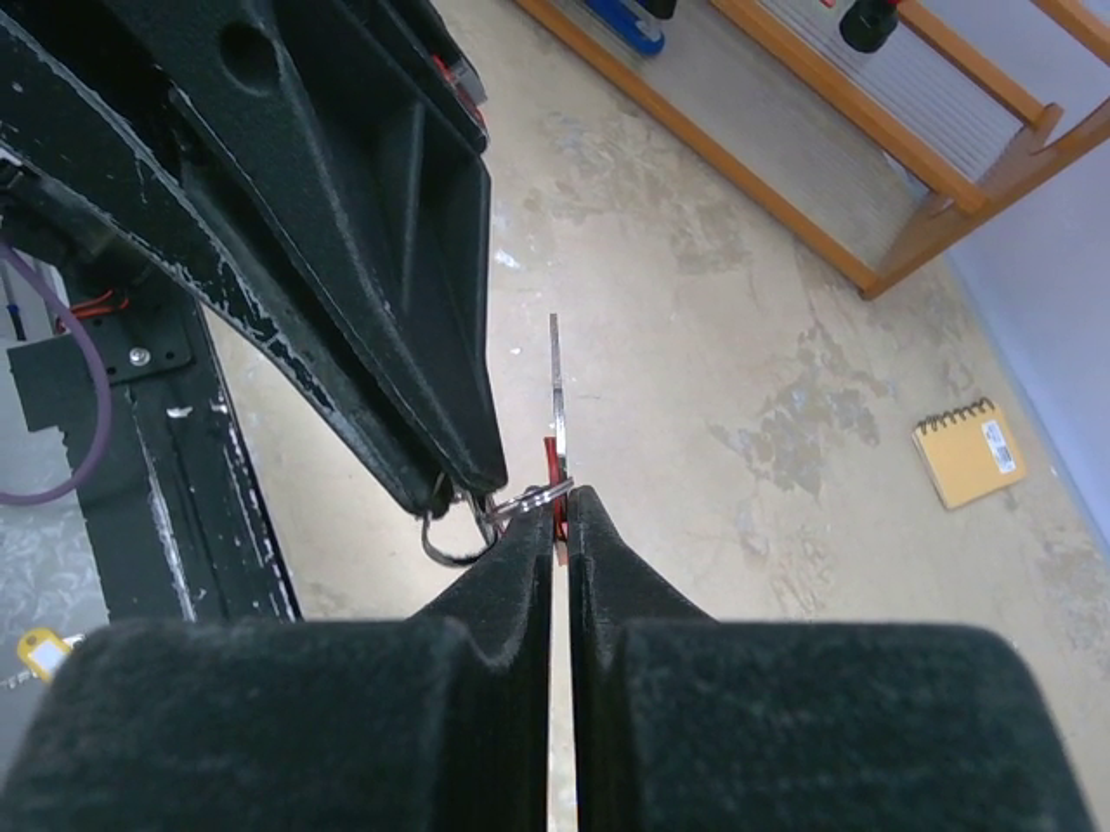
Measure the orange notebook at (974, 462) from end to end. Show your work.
True size ≈ 8.3 cm
Edge pixels: (952, 411), (987, 492)
Size in the image = √((987 − 952)² + (492 − 411)²) = 88 px
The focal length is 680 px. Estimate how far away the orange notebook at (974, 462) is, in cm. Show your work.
Distance = focal length × true size ÷ size in the image = 680 × 8.3 ÷ 88 = 64.1 cm
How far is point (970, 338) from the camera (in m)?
0.700
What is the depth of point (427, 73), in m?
0.140
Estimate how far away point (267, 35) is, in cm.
9.9
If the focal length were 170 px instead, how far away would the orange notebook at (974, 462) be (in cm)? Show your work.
Distance = focal length × true size ÷ size in the image = 170 × 8.3 ÷ 88 = 16.0 cm
